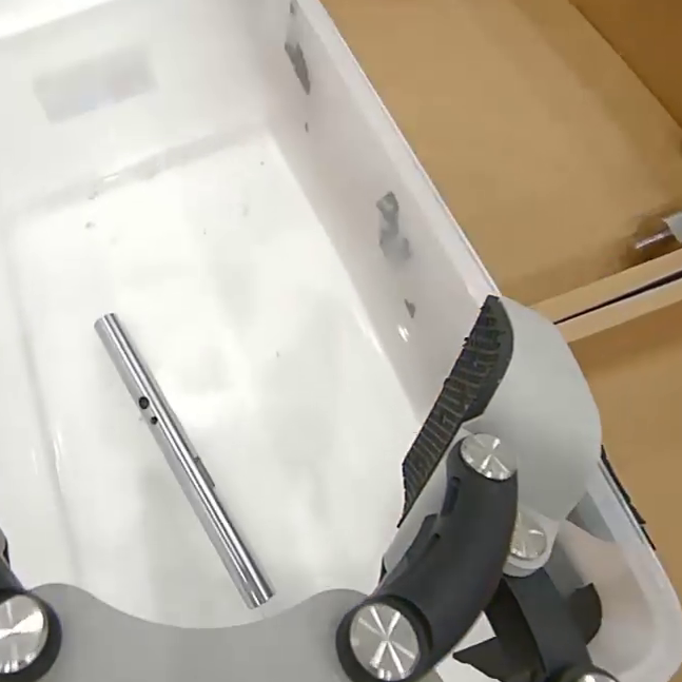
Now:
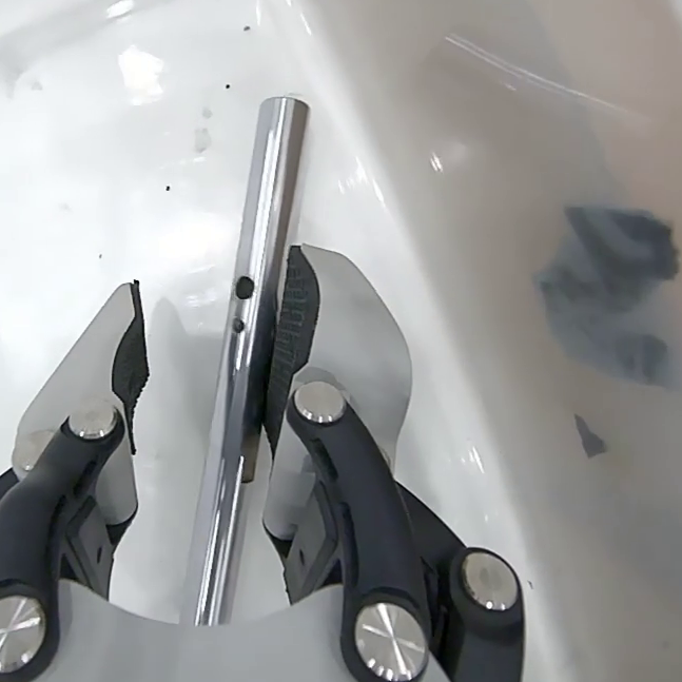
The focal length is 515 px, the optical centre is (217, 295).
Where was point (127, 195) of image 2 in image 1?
[196, 237]
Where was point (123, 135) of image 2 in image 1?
[196, 209]
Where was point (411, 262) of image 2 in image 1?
[341, 268]
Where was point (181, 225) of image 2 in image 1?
[223, 251]
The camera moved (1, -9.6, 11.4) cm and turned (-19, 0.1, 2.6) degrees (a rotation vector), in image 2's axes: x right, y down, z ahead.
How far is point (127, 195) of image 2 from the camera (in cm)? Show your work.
In image 1: (196, 237)
Lens distortion: small
Corrected for the turn = (196, 237) rotated by (19, -0.1, -2.6) degrees = (186, 51)
Disparity in y = 51 - 195 = -144 px
Pixels from centre = 51 - 295 = -244 px
Depth = (focal length * move down - pixels from centre * move ahead) / disparity = (515 * (-9.6) - (-244) * 11.4) / (-144) = (-4944 - (-2781.6)) / (-144) = -2162.4 / (-144) = 15.0 cm
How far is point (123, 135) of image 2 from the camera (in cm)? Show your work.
In image 1: (196, 209)
Lens distortion: small
Corrected for the turn = (196, 209) rotated by (19, -0.1, -2.6) degrees = (184, 17)
Disparity in y = 17 - 135 = -118 px
Pixels from centre = 17 - 295 = -278 px
Depth = (focal length * move down - pixels from centre * move ahead) / disparity = (515 * (-9.6) - (-278) * 11.4) / (-118) = (-4944 - (-3169.2)) / (-118) = -1774.8 / (-118) = 15.0 cm
